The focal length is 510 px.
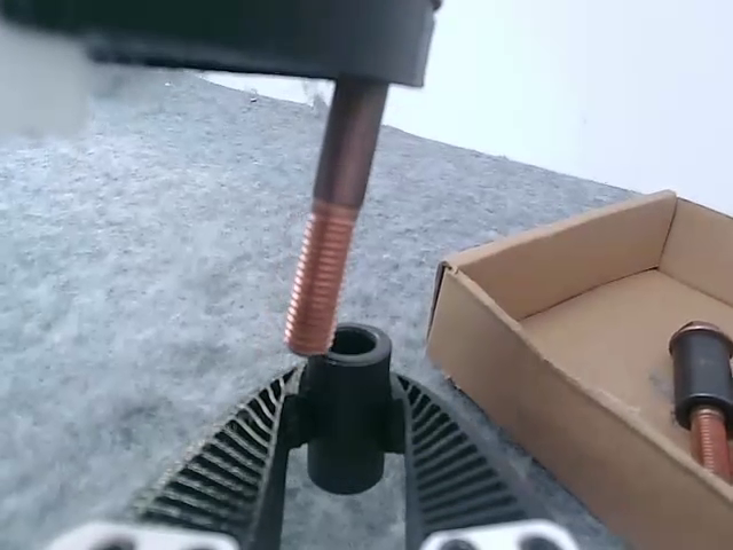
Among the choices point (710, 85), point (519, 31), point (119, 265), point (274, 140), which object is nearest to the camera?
point (119, 265)

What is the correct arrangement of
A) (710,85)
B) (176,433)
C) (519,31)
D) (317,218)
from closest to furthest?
(317,218) → (176,433) → (710,85) → (519,31)

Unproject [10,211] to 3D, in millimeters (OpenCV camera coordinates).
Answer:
(-196, -34, 276)

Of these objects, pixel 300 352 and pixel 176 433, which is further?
pixel 176 433

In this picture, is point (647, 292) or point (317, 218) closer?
point (317, 218)

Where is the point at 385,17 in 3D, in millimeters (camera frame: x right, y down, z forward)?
(1, -35, 71)

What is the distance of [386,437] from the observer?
0.385 ft

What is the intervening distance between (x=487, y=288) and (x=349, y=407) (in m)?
0.09

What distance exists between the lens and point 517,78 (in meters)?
0.39

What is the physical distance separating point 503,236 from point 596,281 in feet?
0.22

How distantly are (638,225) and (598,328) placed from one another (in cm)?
5.7

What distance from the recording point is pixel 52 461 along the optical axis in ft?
0.48

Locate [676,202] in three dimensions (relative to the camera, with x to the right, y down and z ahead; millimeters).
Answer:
(144, -35, 250)

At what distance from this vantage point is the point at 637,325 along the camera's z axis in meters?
0.22

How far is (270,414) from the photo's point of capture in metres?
0.10

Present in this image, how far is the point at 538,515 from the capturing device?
0.08 meters

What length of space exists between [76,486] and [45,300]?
10.0 centimetres

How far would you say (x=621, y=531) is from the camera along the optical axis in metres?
0.14

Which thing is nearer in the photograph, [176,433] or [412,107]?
[176,433]

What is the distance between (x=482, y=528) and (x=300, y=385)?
2.14 inches

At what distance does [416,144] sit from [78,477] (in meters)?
0.35

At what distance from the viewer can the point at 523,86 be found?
38.7 cm

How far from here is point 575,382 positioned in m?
0.13
